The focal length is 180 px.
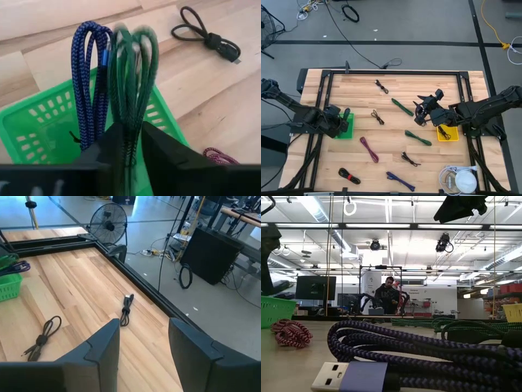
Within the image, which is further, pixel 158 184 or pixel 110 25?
pixel 110 25

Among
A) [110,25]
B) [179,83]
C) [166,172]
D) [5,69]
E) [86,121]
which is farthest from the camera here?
[179,83]

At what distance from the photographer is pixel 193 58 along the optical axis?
0.243 metres

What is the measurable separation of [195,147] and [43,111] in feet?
0.582

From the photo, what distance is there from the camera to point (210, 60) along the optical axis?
25.3 cm

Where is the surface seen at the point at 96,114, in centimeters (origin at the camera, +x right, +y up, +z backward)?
(-2.4, -1.1, -12.0)

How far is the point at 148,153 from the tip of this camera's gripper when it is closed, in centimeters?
2.4

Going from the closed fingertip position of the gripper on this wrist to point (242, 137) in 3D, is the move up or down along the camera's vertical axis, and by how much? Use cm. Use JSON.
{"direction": "down", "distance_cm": 3.4}

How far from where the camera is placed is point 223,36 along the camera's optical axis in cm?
27.2

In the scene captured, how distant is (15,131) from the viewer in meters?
0.113

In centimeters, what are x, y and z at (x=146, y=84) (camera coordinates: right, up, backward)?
(0.9, 0.8, -10.2)

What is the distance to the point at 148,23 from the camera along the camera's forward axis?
22.7cm

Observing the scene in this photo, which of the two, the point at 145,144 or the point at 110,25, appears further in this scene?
the point at 110,25

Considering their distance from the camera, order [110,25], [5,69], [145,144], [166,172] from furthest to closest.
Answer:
1. [110,25]
2. [5,69]
3. [145,144]
4. [166,172]

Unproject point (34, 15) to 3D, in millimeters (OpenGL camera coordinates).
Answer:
(-101, 86, -176)

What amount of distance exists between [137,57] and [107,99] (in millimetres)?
34

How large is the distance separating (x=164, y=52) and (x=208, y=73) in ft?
0.228

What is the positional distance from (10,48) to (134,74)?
14.0cm

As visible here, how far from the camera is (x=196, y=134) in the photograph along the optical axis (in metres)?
0.224

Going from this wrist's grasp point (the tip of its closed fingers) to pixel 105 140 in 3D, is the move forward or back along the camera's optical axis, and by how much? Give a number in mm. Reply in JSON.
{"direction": "back", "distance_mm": 33}

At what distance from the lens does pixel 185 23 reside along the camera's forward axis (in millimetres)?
249

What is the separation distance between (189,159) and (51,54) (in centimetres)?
16.7

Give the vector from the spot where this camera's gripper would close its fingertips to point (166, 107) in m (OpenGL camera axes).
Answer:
(0.028, 0.012, -0.037)

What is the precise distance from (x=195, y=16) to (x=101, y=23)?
132 millimetres

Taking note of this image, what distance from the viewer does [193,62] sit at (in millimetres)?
242

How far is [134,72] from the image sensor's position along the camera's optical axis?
0.099 m

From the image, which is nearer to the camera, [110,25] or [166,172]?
[166,172]
